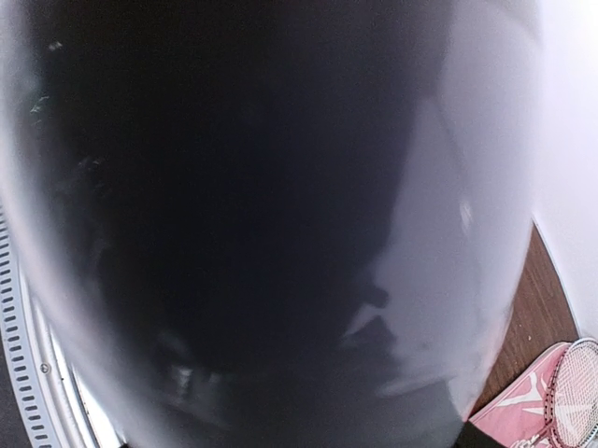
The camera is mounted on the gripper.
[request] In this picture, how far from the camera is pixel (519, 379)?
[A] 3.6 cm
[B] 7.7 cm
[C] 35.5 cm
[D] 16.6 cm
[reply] C
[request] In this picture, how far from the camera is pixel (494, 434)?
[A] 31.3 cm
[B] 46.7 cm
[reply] A
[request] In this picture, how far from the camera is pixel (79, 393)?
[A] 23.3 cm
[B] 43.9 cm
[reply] A
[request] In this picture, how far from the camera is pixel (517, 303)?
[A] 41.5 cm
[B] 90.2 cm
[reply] A
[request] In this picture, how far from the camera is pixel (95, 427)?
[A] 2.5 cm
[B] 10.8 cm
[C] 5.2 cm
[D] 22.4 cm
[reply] D
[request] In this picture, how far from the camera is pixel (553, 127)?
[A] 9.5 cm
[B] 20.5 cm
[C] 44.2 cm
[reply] C
